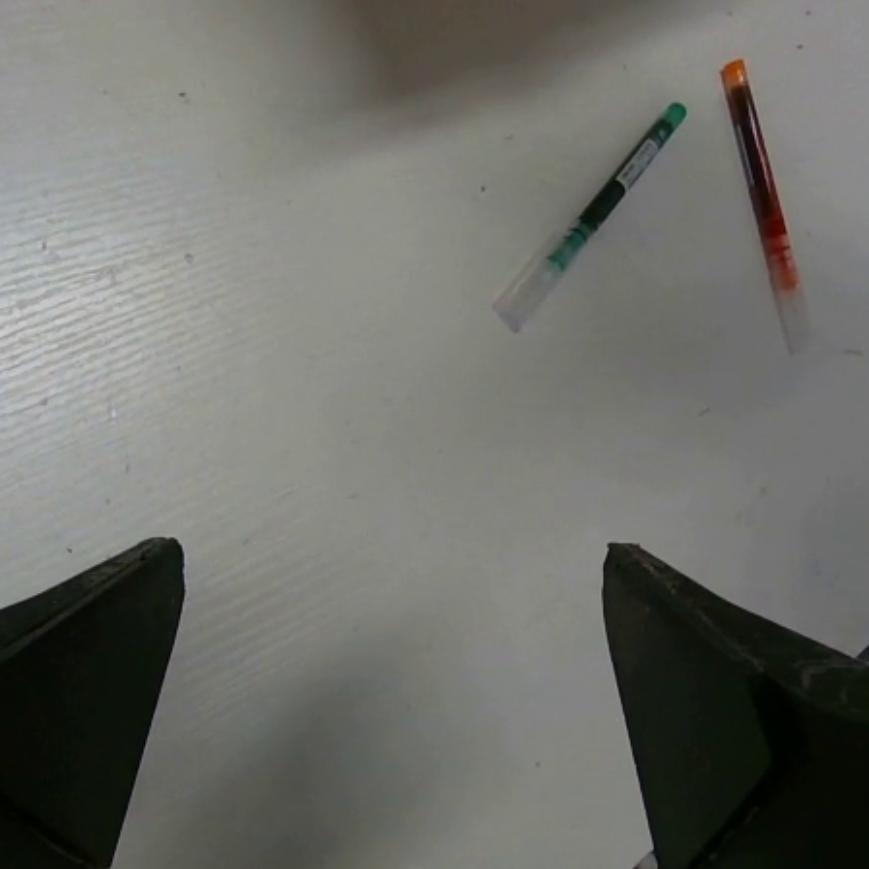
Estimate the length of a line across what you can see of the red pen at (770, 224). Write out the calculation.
True size: about 14.1 cm
Edge pixels: (732, 63), (800, 348)
Size in the image = sqrt((800 - 732)^2 + (348 - 63)^2) = 293 px
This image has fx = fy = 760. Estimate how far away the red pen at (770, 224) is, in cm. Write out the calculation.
Depth = focal length * true size / size in the image = 760 * 14.1 / 293 = 36.6 cm
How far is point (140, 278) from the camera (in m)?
0.24
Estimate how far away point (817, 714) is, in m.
0.07
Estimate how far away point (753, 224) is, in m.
0.37
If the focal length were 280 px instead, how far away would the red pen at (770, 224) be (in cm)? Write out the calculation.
Depth = focal length * true size / size in the image = 280 * 14.1 / 293 = 13.5 cm
